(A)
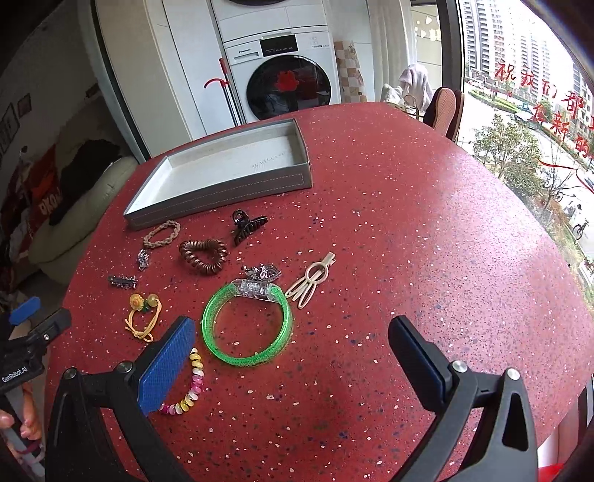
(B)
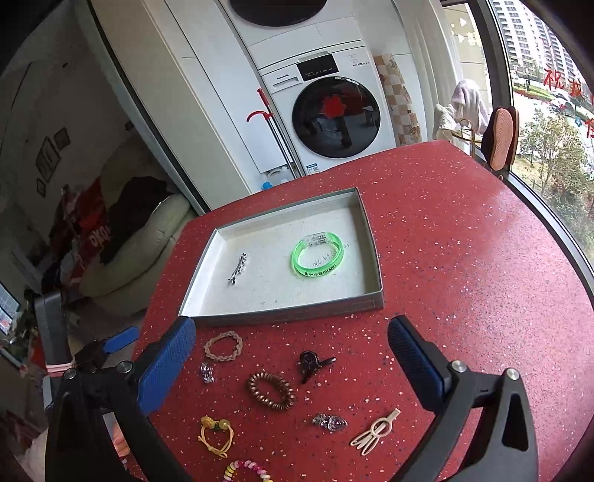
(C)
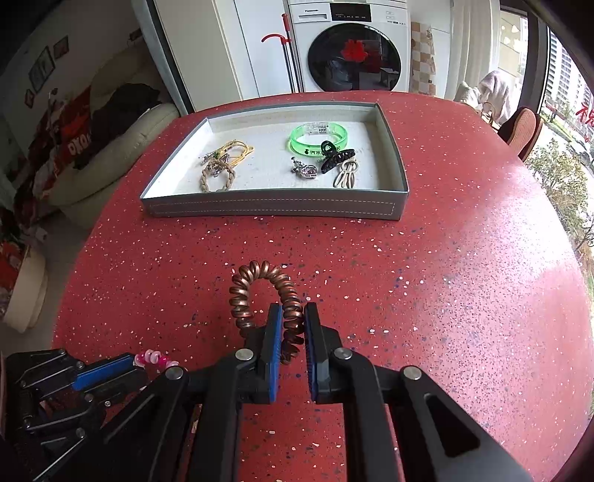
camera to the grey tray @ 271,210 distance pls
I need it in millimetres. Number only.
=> 215
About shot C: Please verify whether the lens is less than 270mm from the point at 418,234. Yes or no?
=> yes
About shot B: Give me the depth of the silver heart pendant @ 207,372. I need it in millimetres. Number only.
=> 262
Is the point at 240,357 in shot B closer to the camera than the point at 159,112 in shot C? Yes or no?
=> yes
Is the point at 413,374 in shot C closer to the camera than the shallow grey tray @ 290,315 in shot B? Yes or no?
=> yes
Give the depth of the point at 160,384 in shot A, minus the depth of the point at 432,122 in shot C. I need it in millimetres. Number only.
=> -229
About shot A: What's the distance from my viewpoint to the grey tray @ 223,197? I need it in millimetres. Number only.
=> 282
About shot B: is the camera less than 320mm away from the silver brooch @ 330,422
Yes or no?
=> yes
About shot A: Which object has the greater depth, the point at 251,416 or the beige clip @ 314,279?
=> beige clip @ 314,279
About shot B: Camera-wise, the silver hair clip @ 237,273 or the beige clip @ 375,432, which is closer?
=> beige clip
